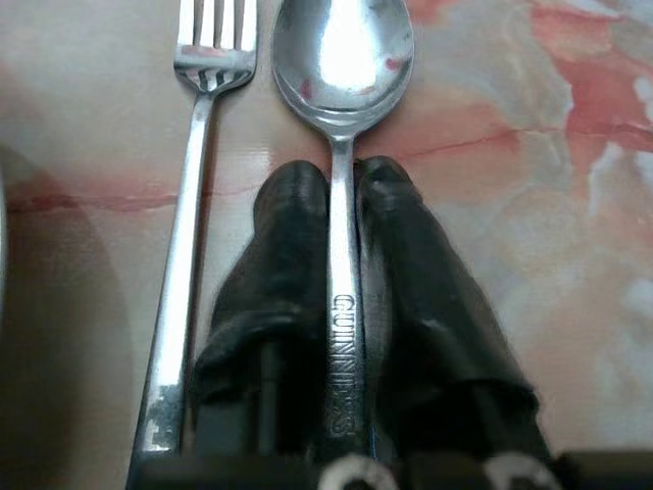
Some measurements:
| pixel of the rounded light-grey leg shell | Can't see any rounded light-grey leg shell |
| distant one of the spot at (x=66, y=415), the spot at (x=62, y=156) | The spot at (x=62, y=156) |
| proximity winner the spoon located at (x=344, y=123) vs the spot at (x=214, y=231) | The spot at (x=214, y=231) |
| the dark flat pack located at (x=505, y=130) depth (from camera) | Dark flat pack not found |
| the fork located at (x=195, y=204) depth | 9cm |
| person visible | No |
